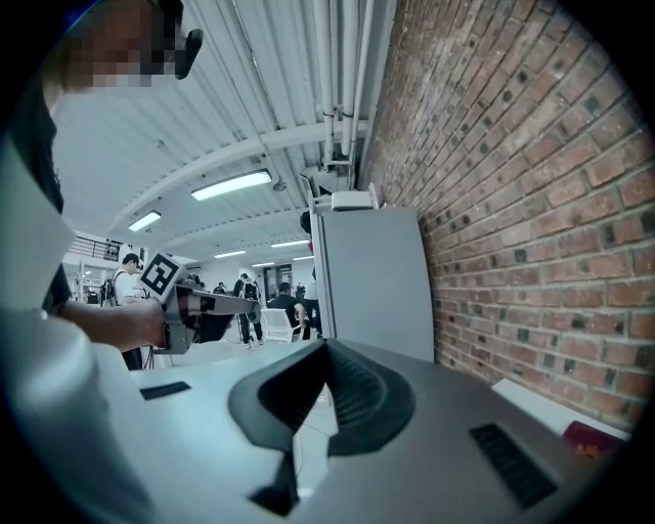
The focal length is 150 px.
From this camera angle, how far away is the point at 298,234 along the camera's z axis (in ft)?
13.055

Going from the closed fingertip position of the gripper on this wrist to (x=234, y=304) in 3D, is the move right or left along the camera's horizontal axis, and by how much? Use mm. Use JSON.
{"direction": "left", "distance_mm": 154}

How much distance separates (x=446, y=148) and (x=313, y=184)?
197.1 centimetres

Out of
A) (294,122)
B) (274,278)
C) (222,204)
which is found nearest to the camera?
(294,122)

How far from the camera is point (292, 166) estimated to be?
6.795 ft

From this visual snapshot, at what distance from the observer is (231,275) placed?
13.788 ft

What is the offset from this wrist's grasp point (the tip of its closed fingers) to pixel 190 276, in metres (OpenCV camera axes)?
(-0.245, -0.026, 0.117)

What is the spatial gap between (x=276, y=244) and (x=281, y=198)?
1.351 m

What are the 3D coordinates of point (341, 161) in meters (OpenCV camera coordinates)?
(0.144, -1.215, 1.657)

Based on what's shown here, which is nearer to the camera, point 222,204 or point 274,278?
point 222,204

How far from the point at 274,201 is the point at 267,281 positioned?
220.9 cm

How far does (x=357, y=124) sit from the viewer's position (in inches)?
43.97

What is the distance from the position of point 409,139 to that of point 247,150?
5.588 ft

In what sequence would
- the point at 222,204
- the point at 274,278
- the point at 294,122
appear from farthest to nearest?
the point at 274,278
the point at 222,204
the point at 294,122

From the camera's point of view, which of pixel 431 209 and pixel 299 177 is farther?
pixel 299 177

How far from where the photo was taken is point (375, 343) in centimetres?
65.3

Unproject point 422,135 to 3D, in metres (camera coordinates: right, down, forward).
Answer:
(0.482, -0.658, 0.593)

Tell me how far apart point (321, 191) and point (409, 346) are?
78.68 inches

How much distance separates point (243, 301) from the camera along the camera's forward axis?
0.798 feet

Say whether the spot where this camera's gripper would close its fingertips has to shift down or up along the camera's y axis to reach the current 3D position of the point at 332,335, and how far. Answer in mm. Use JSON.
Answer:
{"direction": "down", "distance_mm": 280}

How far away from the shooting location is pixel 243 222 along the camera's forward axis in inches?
133.41

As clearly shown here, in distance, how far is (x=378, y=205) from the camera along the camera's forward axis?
134.2 centimetres

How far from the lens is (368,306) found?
67.6 centimetres

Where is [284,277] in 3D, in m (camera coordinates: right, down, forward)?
(-1.235, 0.434, 4.076)

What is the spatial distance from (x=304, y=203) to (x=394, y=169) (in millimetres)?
2476

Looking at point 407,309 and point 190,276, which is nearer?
point 190,276

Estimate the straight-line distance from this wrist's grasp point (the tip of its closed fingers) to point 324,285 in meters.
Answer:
0.586
